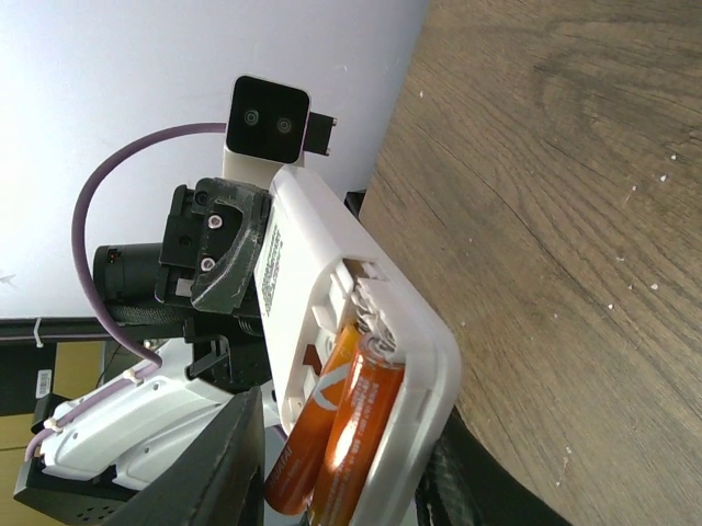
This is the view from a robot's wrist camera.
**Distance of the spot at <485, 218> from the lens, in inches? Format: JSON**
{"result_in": 14.9}

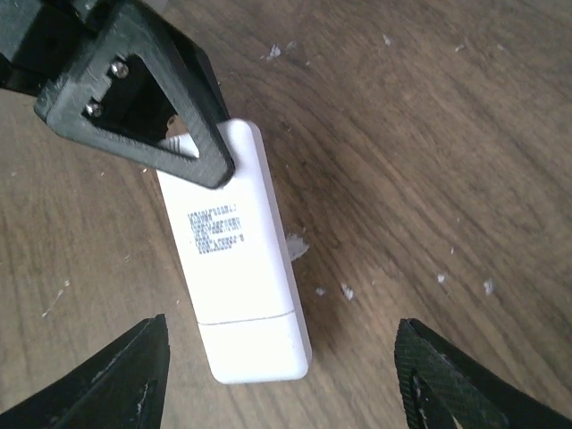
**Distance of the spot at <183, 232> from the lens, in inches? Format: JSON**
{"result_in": 6.6}

